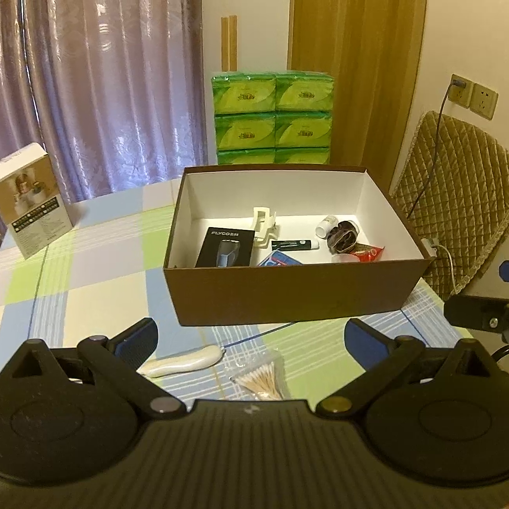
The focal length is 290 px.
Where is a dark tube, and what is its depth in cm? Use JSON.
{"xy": [293, 245], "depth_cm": 51.0}
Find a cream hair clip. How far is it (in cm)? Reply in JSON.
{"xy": [264, 227], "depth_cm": 51.9}
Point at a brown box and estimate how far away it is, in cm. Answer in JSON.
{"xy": [293, 298], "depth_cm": 36.5}
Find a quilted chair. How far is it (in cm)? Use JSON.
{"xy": [461, 196], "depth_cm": 69.2}
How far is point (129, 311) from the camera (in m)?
0.413
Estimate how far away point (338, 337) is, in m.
0.390
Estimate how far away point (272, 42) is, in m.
0.622
